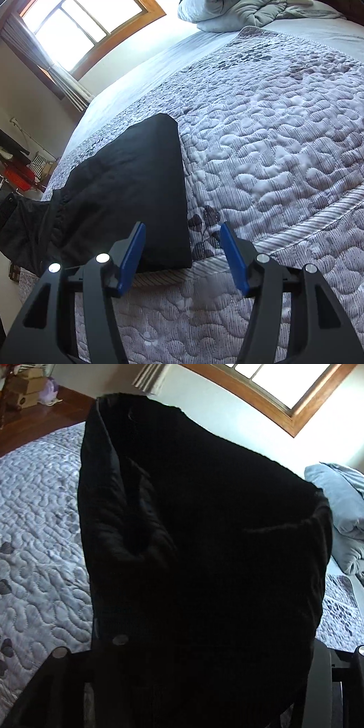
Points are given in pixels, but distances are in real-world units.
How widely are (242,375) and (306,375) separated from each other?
2.059 feet

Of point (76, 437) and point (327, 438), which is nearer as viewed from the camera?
point (76, 437)

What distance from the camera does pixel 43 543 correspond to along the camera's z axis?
0.924 ft

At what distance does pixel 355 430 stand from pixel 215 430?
145.1 cm

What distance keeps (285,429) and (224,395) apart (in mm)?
644

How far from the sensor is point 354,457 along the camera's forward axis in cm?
158.1

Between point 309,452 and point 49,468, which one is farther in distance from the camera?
point 309,452

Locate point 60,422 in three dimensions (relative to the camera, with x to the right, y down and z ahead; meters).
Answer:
(-1.104, -1.042, 1.440)

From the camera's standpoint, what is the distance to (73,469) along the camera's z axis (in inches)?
16.81

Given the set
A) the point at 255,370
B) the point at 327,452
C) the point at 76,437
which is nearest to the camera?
the point at 76,437

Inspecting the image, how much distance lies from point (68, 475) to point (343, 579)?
1070 millimetres

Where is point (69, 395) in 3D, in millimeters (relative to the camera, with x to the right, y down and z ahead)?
(-1269, -1555, 1640)

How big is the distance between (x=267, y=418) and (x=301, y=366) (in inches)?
27.48

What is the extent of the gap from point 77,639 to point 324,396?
7.576ft

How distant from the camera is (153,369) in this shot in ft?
4.377

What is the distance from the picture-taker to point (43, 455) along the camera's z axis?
0.408m

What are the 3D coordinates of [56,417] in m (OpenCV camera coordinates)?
(-1.200, -1.137, 1.468)

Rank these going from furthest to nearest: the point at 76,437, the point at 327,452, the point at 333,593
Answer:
the point at 327,452
the point at 333,593
the point at 76,437

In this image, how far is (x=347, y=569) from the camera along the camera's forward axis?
876mm

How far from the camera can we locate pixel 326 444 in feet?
5.244

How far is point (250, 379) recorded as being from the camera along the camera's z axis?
4.774 feet

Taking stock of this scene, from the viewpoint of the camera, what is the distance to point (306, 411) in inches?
57.62

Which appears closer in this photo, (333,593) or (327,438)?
(333,593)
